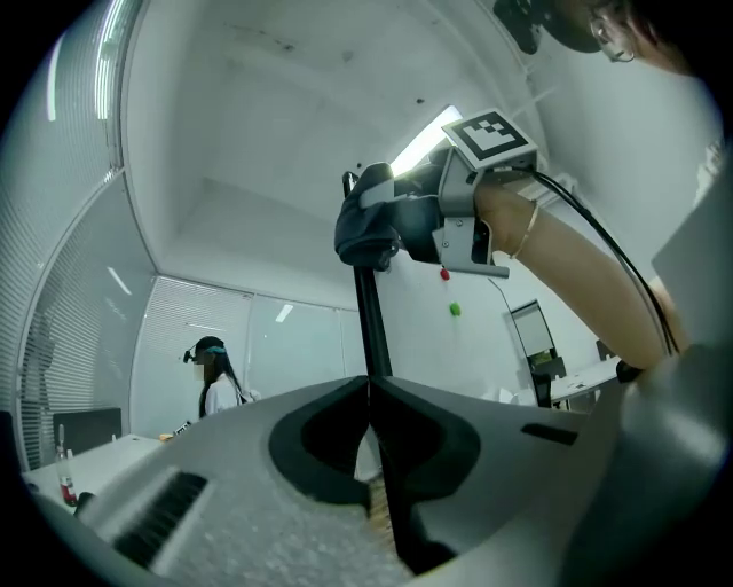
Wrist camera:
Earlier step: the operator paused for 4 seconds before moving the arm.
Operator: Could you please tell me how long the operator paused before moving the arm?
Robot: 4 seconds
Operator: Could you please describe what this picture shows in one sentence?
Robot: A fisheye view past gripper jaws shows a white room with glass partitions, a person's arm wearing a device with a black-and-white square marker, and another person in a dark cap in the background.
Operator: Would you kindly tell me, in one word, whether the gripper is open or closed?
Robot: Closed
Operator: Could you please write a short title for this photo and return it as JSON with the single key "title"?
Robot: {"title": "Wrist Camera View of a Bright Office"}
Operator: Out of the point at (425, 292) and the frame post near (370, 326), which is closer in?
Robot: The frame post near (370, 326).
